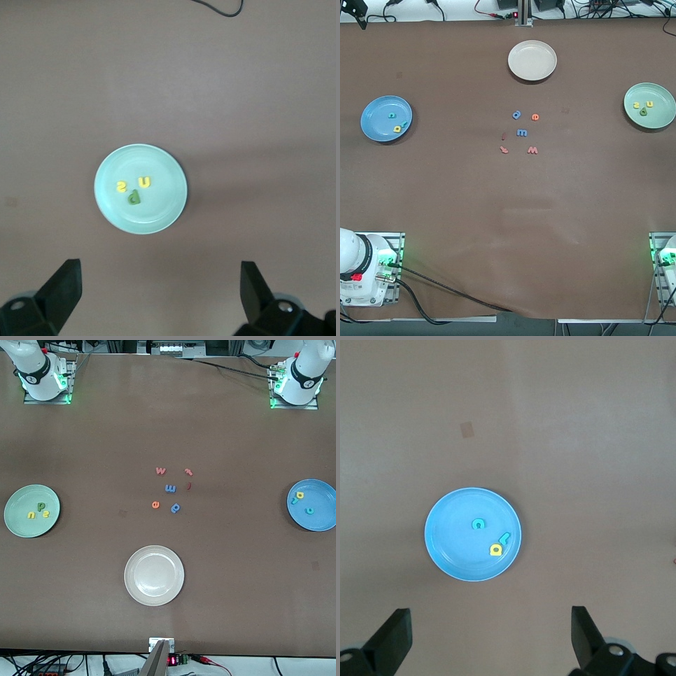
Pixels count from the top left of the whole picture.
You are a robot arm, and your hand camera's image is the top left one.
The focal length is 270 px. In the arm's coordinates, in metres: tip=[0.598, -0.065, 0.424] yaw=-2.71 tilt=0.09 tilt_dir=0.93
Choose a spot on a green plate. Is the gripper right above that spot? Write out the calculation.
Green plate: pixel (159, 210)
Where the gripper would land: (189, 165)
Offset right in the picture ≈ -0.069 m
Offset up in the picture ≈ -0.099 m
Picture right, in the arm's axes = (cos(yaw), sin(yaw)) = (cos(-2.71), sin(-2.71)) = (-0.908, -0.418)
Picture up, in the arm's axes = (-sin(yaw), cos(yaw)) = (0.418, -0.908)
Move = offset right × picture right + offset up × picture up = -0.069 × (-0.908, -0.418) + (-0.099) × (0.418, -0.908) = (0.021, 0.119) m
Target = tip + move = (0.598, -0.065) + (0.021, 0.119) = (0.619, 0.054) m
Distance to move = √(0.021² + 0.119²) = 0.121 m
Lined up (within 0.02 m)? 0.121 ≥ 0.02, so no
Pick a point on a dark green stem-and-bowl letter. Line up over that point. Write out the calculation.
Dark green stem-and-bowl letter: pixel (135, 198)
Where the gripper would land: (189, 165)
Offset right in the picture ≈ -0.120 m
Offset up in the picture ≈ -0.072 m
Picture right, in the arm's axes = (cos(yaw), sin(yaw)) = (cos(-2.71), sin(-2.71)) = (-0.908, -0.418)
Picture up, in the arm's axes = (-sin(yaw), cos(yaw)) = (0.418, -0.908)
Move = offset right × picture right + offset up × picture up = -0.120 × (-0.908, -0.418) + (-0.072) × (0.418, -0.908) = (0.079, 0.116) m
Target = tip + move = (0.598, -0.065) + (0.079, 0.116) = (0.677, 0.051) m
Distance to move = √(0.079² + 0.116²) = 0.140 m
Already lined up (within 0.02 m)? 0.140 ≥ 0.02, so no
